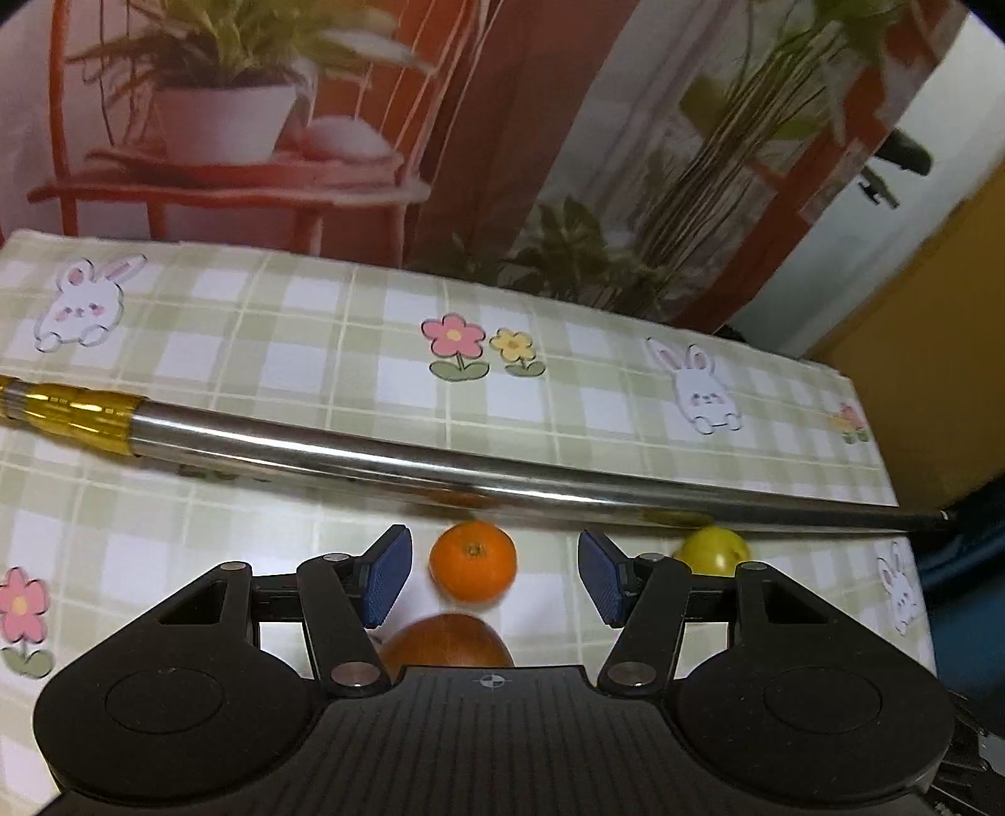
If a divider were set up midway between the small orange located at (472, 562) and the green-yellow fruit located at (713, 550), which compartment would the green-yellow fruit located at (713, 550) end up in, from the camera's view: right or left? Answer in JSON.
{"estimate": "right"}
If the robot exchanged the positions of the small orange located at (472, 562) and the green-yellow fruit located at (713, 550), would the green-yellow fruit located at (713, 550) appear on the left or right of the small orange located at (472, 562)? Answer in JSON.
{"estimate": "left"}
